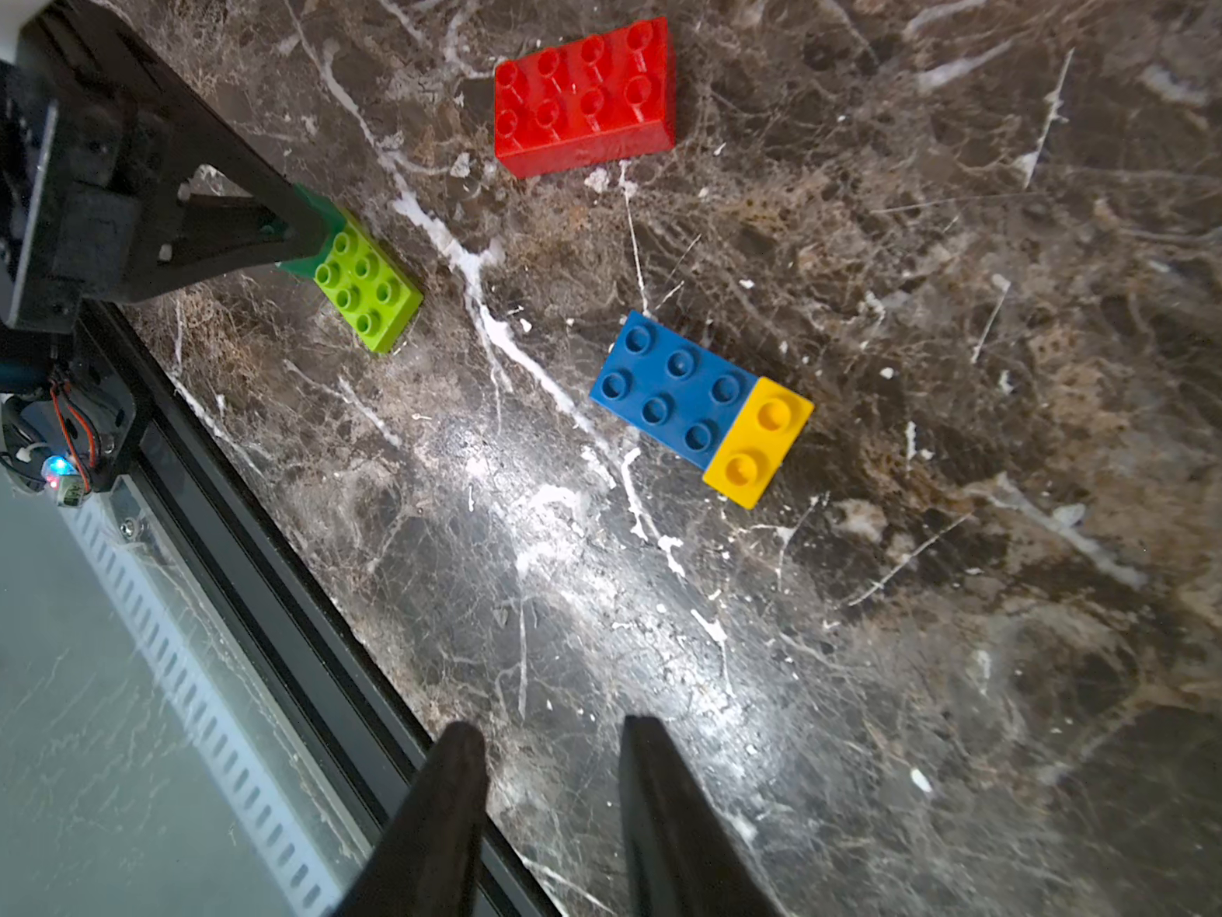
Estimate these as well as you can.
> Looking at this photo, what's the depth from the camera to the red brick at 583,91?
about 7.0 in
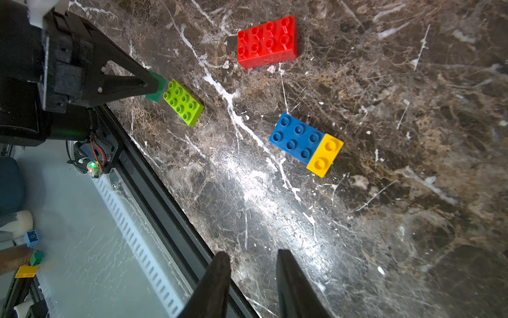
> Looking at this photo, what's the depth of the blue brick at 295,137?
about 7.0 in
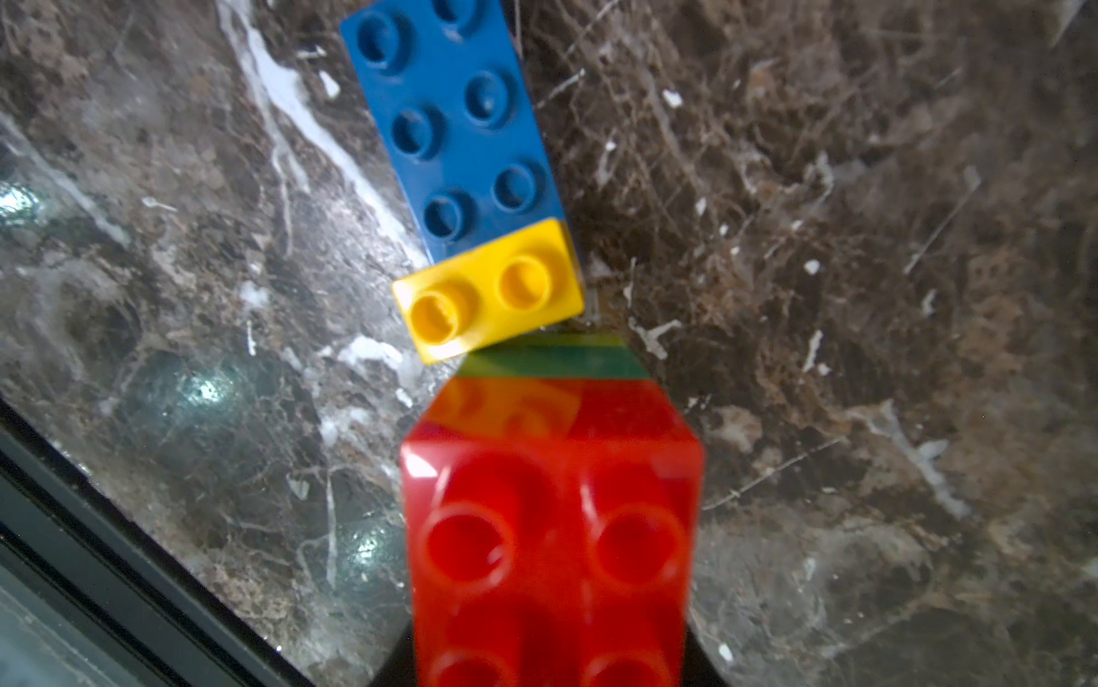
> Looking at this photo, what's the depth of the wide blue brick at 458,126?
about 3.1 in
